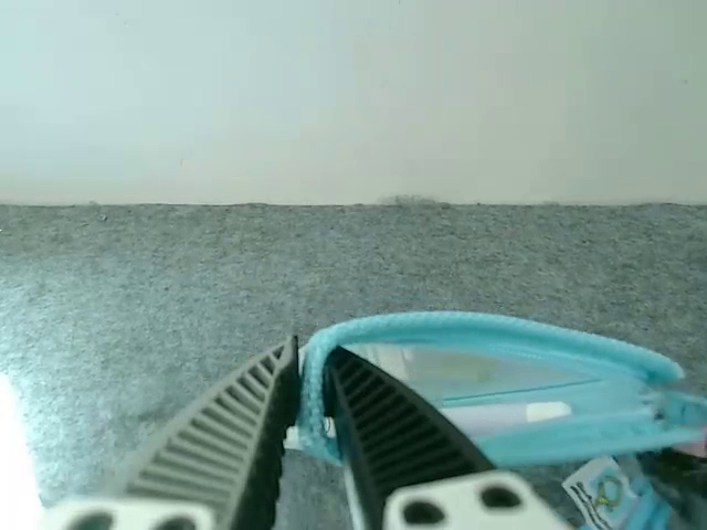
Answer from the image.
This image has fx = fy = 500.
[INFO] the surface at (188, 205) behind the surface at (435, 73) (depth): 9.2 centimetres.
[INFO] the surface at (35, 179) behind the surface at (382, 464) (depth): 49.1 centimetres.
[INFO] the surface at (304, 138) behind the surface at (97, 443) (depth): 17.3 centimetres.
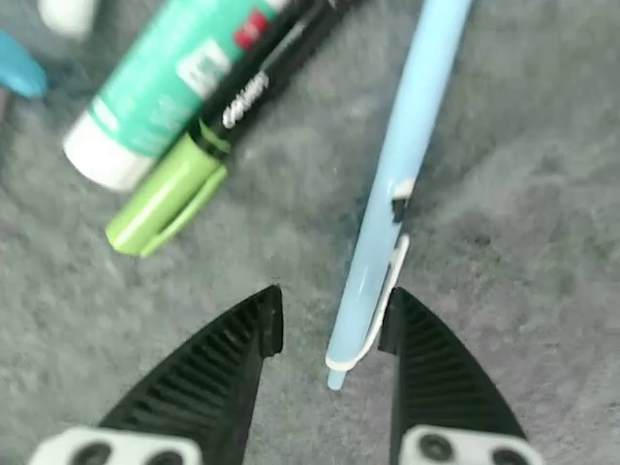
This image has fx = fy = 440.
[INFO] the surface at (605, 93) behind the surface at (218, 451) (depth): 3.6 centimetres.
